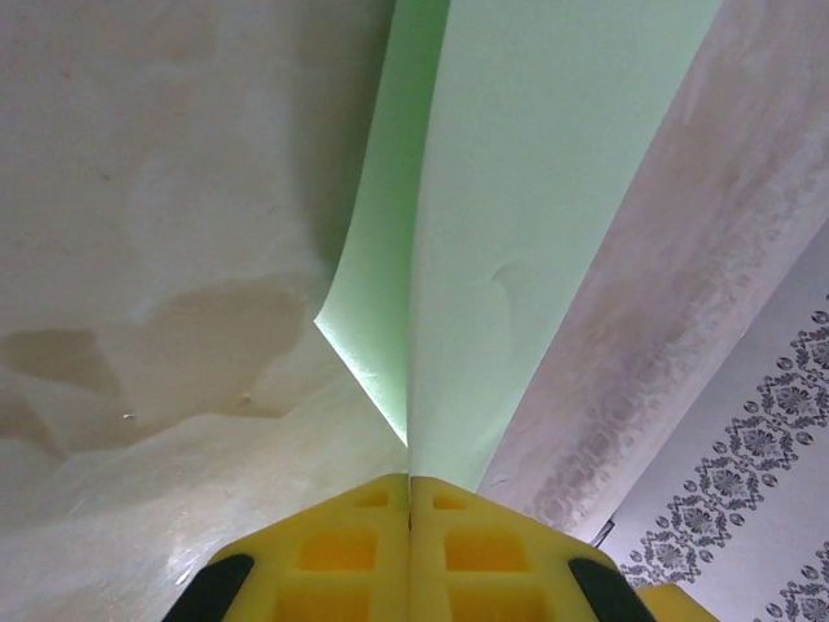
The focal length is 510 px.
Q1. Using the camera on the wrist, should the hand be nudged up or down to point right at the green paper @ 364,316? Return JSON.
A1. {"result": "up"}

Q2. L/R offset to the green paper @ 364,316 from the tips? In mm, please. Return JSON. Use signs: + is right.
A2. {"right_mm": -8}

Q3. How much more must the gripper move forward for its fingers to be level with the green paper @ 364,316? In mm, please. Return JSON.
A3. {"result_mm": 13}

